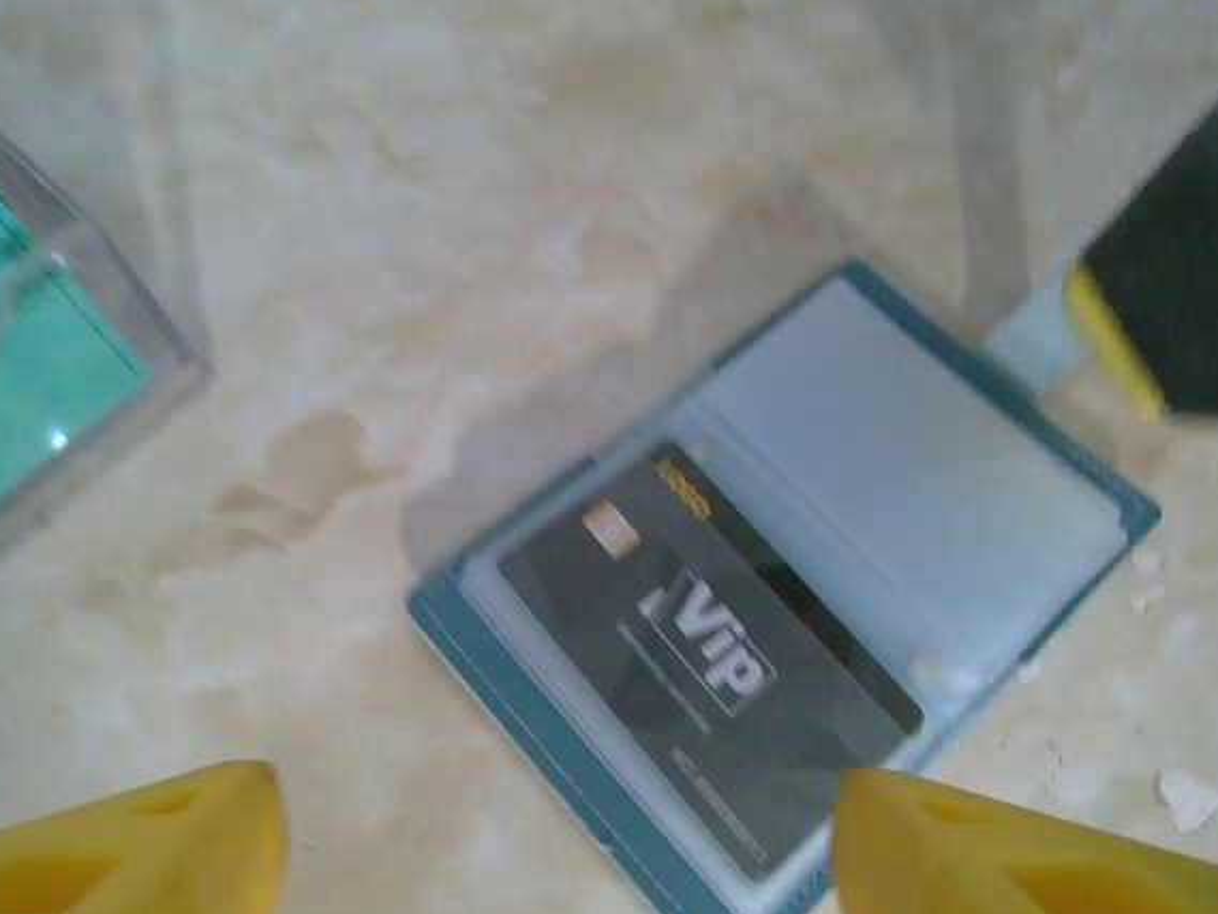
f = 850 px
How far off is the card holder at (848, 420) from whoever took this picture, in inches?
8.4
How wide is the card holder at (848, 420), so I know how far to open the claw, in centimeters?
9.9
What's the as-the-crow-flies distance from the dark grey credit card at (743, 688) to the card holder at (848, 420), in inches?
3.0
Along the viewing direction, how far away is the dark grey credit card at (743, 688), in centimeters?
18.1
